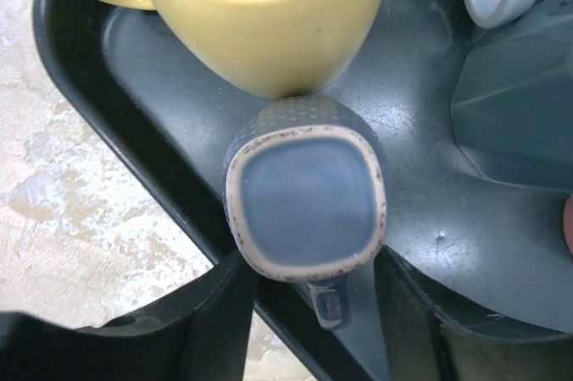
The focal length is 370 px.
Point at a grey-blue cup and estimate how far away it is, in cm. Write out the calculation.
Pixel: (305, 199)
Endpoints: (223, 194), (384, 189)
Apparent size = √((384 - 223)² + (194 - 189)²) = 161 px
True size ≈ 4.3 cm
Depth = focal length · true size / apparent size = 370 · 4.3 / 161 = 9.9 cm
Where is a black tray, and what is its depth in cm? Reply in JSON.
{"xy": [475, 229], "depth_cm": 19.3}
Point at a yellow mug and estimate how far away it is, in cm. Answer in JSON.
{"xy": [278, 46], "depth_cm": 10.3}
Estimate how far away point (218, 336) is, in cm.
8.9
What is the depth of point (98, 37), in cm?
16.6
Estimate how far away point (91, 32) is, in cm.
16.3
